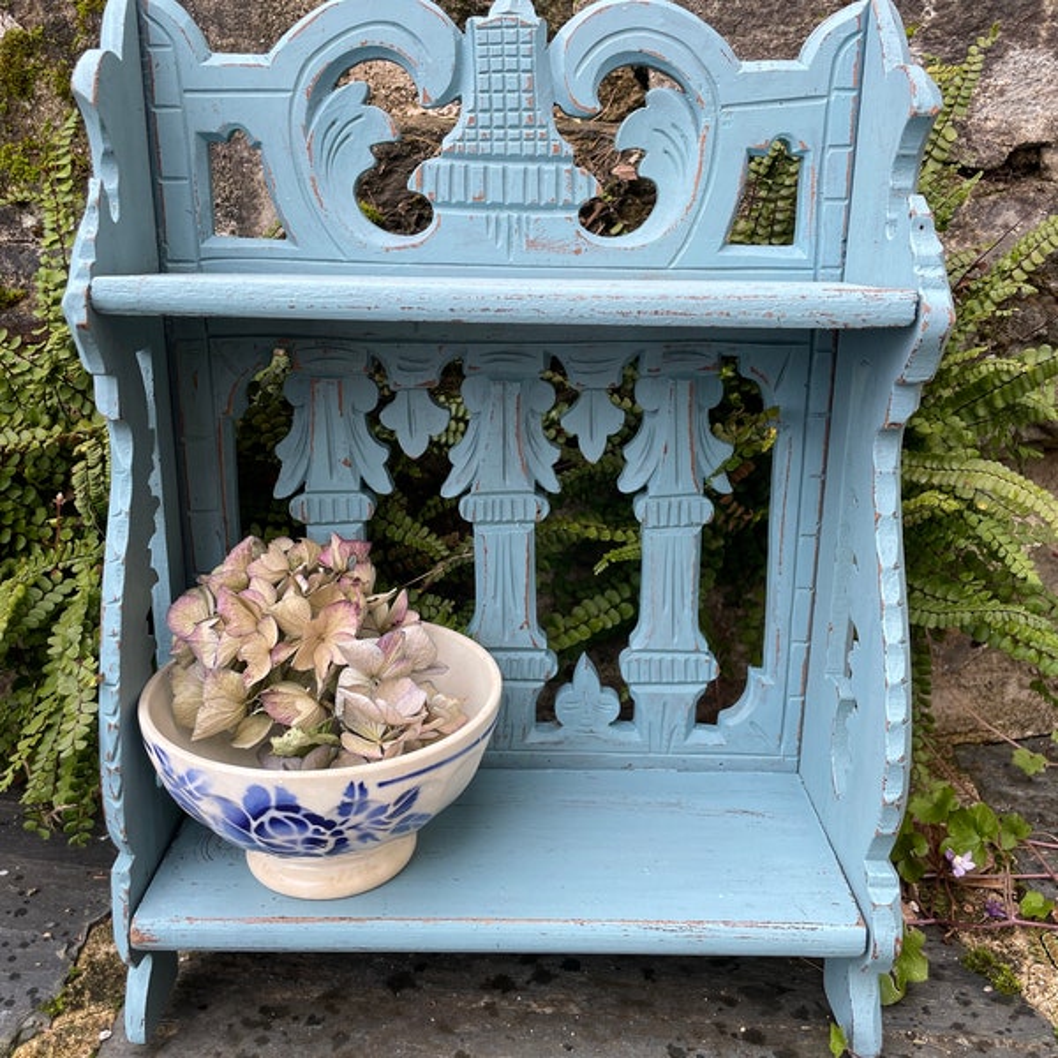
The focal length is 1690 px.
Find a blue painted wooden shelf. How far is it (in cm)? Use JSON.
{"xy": [506, 300], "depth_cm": 63.7}
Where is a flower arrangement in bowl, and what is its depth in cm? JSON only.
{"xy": [316, 713], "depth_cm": 66.7}
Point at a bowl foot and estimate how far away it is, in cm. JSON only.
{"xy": [332, 870], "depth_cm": 69.7}
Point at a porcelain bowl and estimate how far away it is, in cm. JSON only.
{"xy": [330, 797], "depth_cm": 64.9}
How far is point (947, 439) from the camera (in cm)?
76.3
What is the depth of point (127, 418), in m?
0.68
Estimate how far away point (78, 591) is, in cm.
78.0
